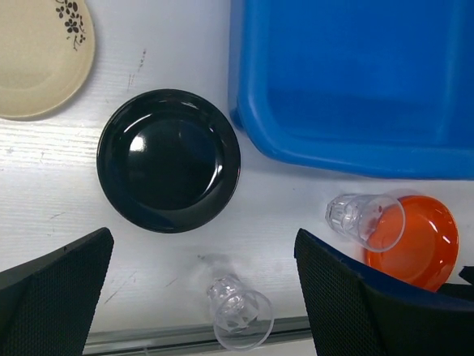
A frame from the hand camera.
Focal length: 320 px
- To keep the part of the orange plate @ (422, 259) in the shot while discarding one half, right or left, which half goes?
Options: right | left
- left
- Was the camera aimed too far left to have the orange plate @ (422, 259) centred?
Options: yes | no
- yes
